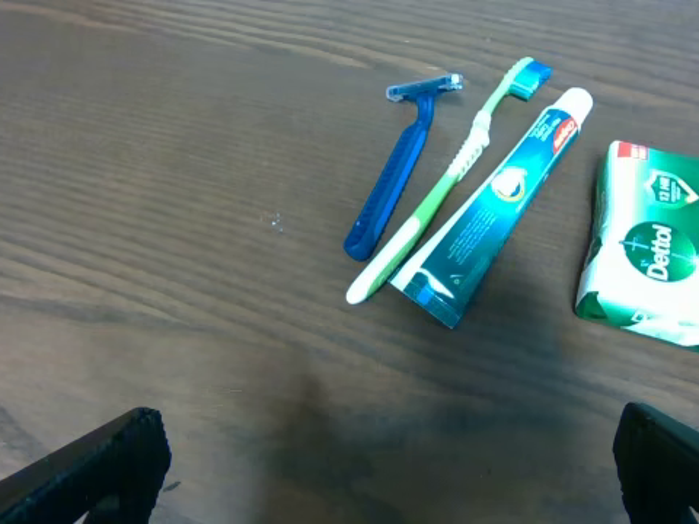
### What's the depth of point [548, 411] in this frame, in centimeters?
That's 18.0 cm.

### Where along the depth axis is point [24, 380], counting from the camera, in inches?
That's 8.0 in.

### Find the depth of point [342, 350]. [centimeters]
Maybe 19.9 cm.

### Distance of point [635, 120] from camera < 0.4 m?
yes

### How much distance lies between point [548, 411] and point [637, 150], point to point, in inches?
My estimate is 4.9 in.

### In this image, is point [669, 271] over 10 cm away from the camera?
yes

